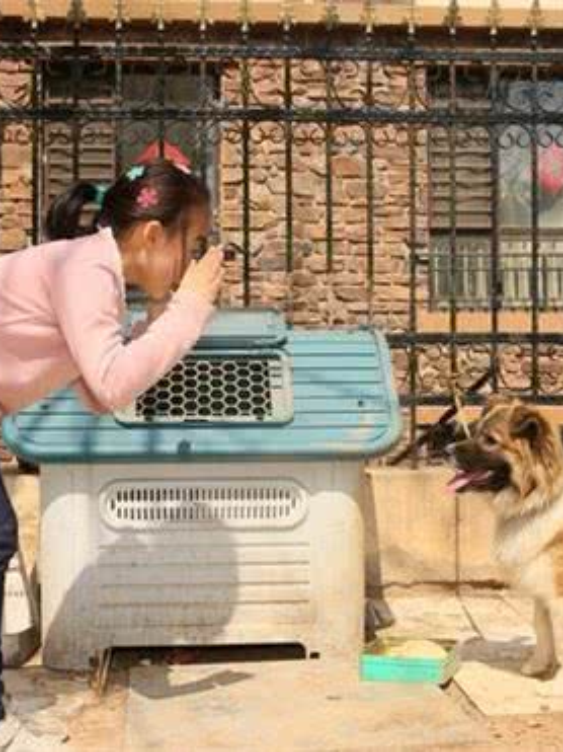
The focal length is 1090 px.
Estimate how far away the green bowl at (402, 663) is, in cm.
412.1
